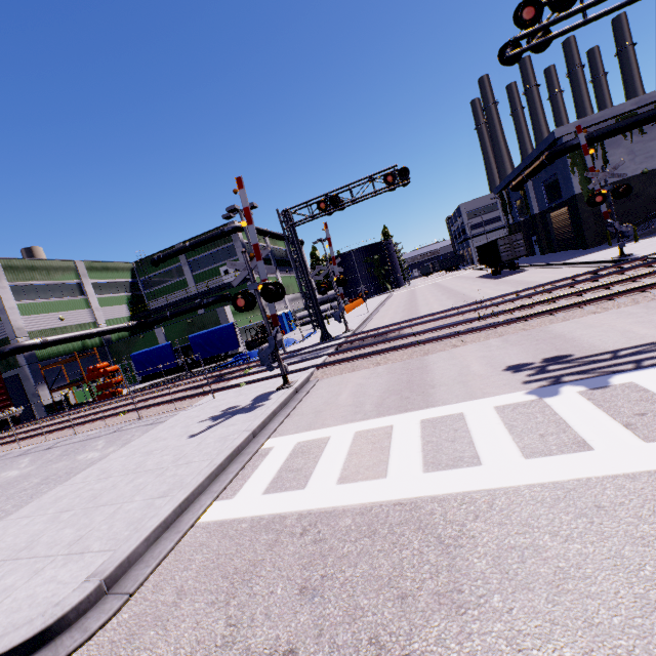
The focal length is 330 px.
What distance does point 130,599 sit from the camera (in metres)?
4.18

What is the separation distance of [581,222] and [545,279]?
13.3 metres

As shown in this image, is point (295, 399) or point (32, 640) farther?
point (295, 399)

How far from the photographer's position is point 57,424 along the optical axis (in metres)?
21.1

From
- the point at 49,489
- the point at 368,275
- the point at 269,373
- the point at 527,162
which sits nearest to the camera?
the point at 49,489

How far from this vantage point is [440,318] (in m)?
16.6

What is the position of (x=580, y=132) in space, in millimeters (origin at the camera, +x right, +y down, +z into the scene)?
(13721, -10604, 17812)

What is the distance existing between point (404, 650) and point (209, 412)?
10312mm

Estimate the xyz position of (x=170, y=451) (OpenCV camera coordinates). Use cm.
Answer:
(-419, 329, 873)

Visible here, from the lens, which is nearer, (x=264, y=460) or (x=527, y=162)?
(x=264, y=460)

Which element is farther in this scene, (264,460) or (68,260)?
(68,260)

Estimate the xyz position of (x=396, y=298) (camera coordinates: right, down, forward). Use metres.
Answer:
(9.67, -4.14, 46.53)

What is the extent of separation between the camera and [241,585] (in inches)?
152

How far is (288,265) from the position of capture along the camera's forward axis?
53781 millimetres

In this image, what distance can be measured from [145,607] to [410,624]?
10.7ft

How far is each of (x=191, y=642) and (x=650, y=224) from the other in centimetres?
3787

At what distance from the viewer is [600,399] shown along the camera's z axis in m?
5.43

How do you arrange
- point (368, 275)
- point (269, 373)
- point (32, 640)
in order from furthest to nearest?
point (368, 275)
point (269, 373)
point (32, 640)

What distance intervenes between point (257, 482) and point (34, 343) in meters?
34.3

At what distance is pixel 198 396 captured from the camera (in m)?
15.6

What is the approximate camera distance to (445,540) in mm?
3607

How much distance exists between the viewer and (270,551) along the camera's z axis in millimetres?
4262

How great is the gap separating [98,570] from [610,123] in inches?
1616
